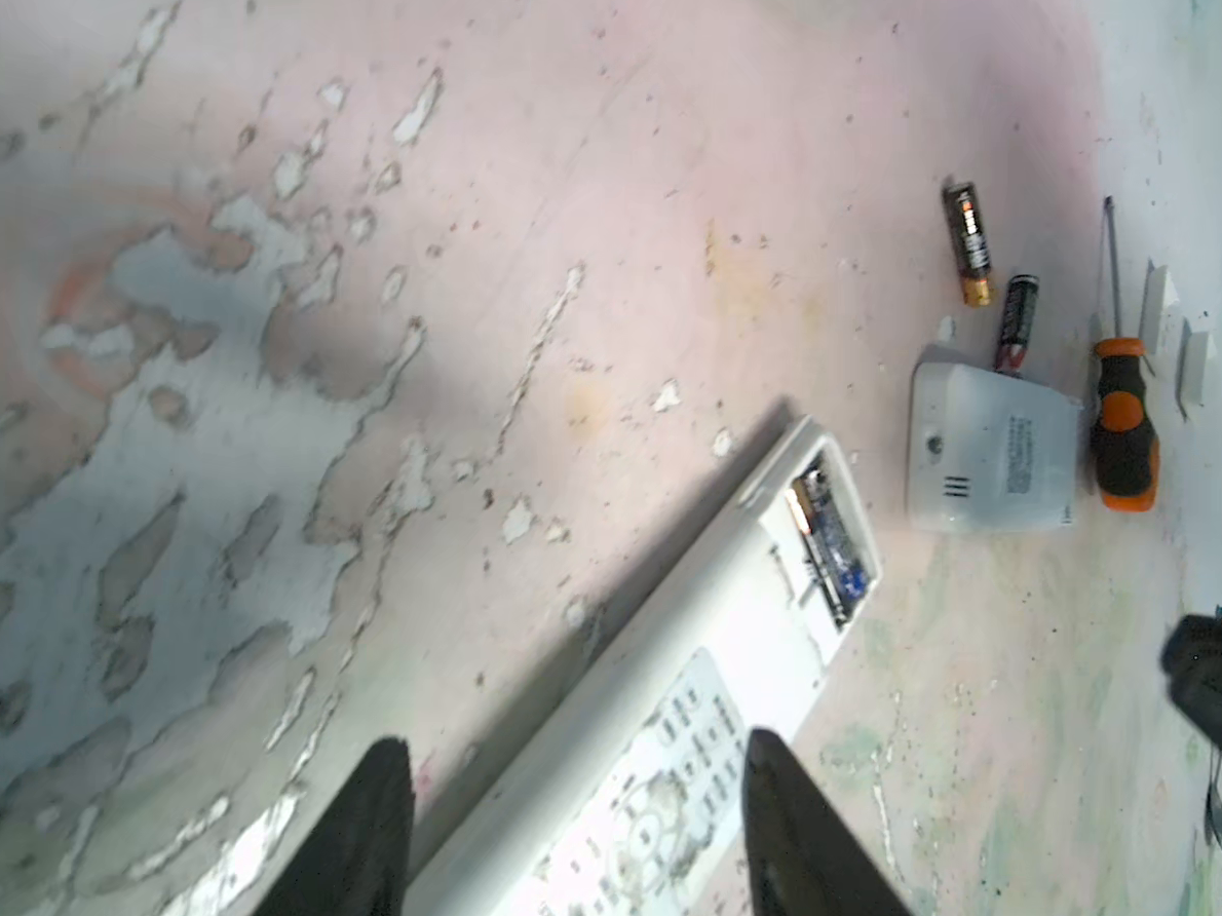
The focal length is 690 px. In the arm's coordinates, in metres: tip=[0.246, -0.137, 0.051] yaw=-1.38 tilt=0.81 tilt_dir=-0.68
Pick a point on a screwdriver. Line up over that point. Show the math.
Screwdriver: at (1120, 437)
Where the gripper would land: (417, 665)
Offset right in the image ≈ 0.362 m
Offset up in the image ≈ 0.020 m
Image right, in the arm's axes = (cos(yaw), sin(yaw)) = (cos(-1.38), sin(-1.38)) = (0.190, -0.982)
Image up, in the arm's axes = (-sin(yaw), cos(yaw)) = (0.982, 0.190)
Move = offset right × image right + offset up × image up = 0.362 × (0.190, -0.982) + 0.020 × (0.982, 0.190) = (0.088, -0.352) m
New position = tip + move = (0.246, -0.137) + (0.088, -0.352) = (0.334, -0.489) m
Distance to move = √(0.088² + (-0.352)²) = 0.363 m
Lined up before moving (within 0.02 m)? 0.363 ≥ 0.02, so no
